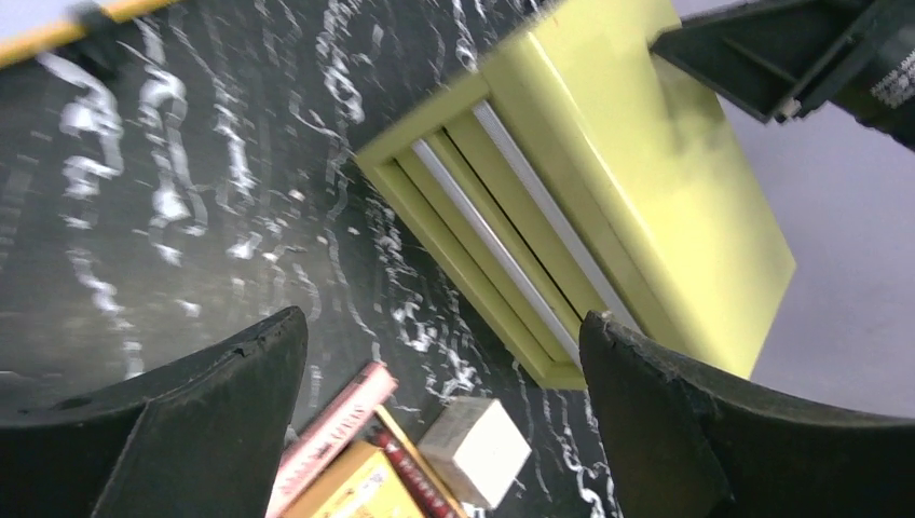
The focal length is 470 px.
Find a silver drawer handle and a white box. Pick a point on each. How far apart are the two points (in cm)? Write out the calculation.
Silver drawer handle: pixel (424, 151), depth ≈ 31.5 cm
White box: pixel (475, 448), depth ≈ 33.1 cm
Gap across the image ≈ 21.0 cm
Depth gap = 33.1 − 31.5 = 1.6 cm
Distance = √(gap across the image² + depth gap²) = √(21.0² + 1.6²) = 21.1 cm
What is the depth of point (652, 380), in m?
0.09
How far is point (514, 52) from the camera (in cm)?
23.5
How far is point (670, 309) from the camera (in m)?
0.29
